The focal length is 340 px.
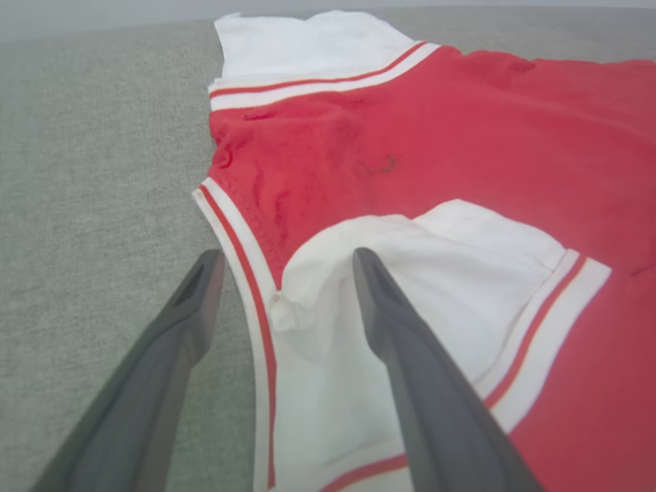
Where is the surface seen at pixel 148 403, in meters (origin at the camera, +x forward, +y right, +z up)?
(0.061, -0.034, -0.030)

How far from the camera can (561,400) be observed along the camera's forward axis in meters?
0.132

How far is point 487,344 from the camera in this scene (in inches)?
5.42

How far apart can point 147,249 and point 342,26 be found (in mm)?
206

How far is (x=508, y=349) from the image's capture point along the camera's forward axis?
0.454ft

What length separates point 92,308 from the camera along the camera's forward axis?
127 millimetres

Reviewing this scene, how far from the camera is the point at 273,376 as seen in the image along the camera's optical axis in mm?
124

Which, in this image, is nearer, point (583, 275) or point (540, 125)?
point (583, 275)

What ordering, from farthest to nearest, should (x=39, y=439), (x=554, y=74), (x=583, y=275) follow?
(x=554, y=74)
(x=583, y=275)
(x=39, y=439)

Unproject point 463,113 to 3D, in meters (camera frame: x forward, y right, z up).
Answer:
(0.209, 0.084, 0.082)

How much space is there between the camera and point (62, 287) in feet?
0.423

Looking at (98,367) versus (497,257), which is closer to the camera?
(98,367)

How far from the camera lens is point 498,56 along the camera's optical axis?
22.9cm

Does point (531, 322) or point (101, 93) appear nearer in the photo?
point (531, 322)

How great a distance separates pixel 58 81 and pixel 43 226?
118mm

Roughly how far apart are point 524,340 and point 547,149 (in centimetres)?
12.8

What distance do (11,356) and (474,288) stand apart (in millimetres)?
184

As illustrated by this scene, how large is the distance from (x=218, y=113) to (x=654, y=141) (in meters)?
0.279

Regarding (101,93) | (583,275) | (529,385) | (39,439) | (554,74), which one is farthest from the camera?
(554,74)

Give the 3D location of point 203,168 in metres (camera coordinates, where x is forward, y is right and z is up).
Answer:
(0.168, -0.065, 0.041)

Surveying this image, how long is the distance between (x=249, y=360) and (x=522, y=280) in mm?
120

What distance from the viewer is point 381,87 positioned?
21.1cm

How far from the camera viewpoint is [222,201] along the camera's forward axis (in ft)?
0.504
